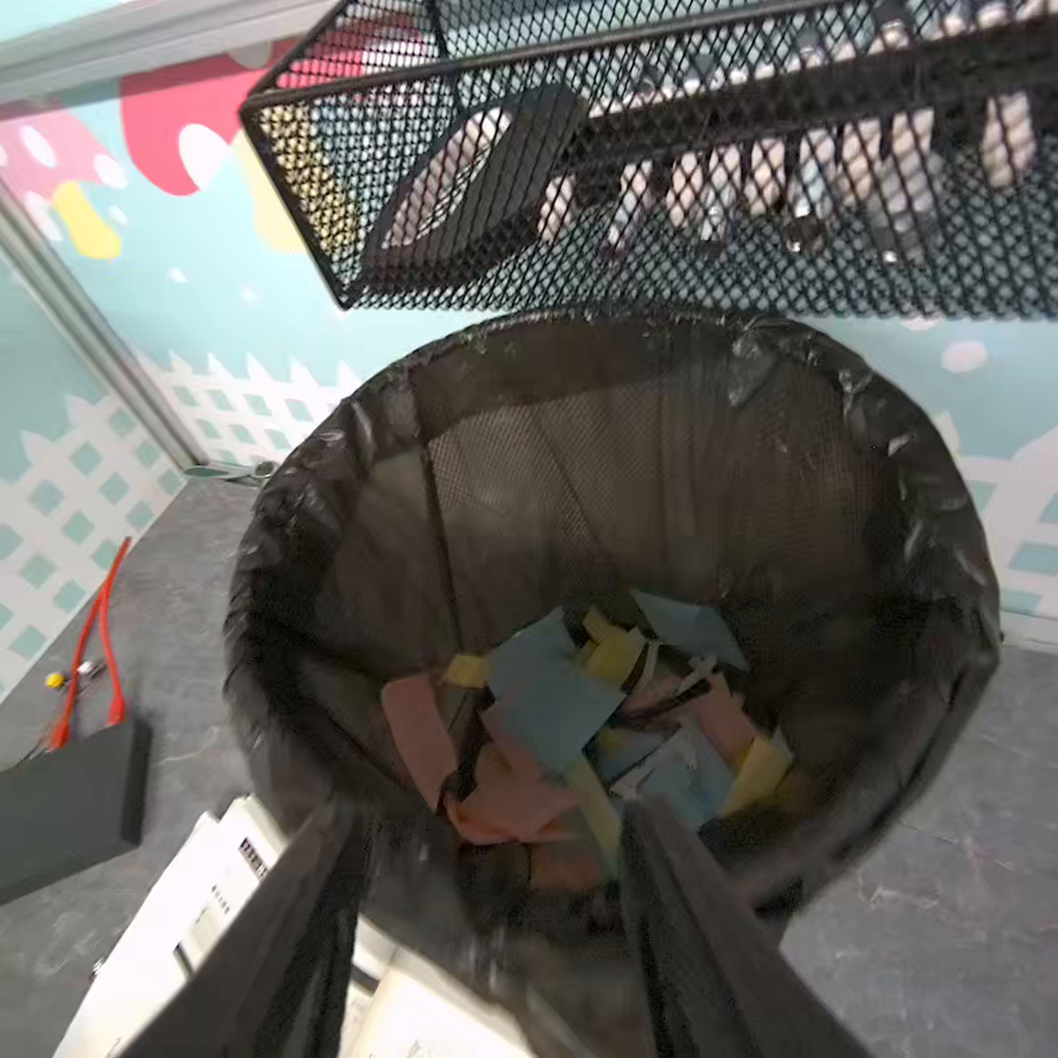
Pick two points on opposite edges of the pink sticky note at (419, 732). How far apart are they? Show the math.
Actual span ≈ 7.0 cm
Edge pixels: (401, 678), (439, 790)
Span in the image = √((439 - 401)² + (790 - 678)²) = 118 px
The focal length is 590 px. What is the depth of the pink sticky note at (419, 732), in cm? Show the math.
Distance from the camera = focal length × actual span / span in the image = 590 × 7.0 / 118 = 35.0 cm
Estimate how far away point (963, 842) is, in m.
0.371
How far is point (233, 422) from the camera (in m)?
0.732
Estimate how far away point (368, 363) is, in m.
0.563
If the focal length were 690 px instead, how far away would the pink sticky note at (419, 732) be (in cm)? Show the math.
Distance from the camera = focal length × actual span / span in the image = 690 × 7.0 / 118 = 40.9 cm
